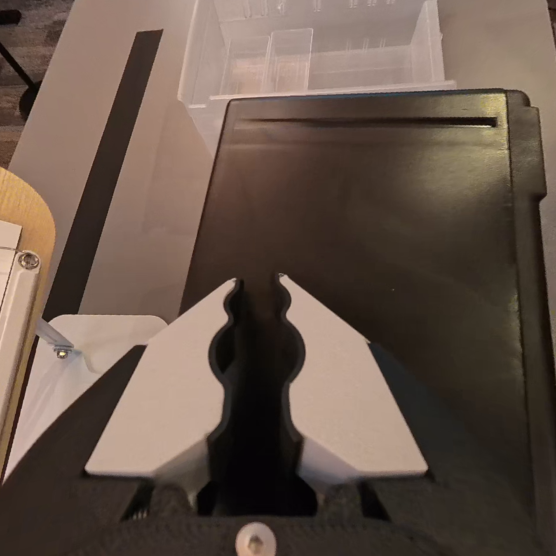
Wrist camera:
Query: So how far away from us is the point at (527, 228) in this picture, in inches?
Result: Maybe 6.2 in.
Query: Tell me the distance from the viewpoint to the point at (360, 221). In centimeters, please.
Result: 16.5 cm, roughly.
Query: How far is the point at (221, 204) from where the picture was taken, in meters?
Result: Somewhere near 0.176 m.
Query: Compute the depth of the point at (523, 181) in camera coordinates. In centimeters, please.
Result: It's about 16.6 cm away.
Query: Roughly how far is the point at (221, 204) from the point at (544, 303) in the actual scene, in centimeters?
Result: My estimate is 15.1 cm.
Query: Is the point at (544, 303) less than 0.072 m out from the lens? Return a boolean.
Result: False
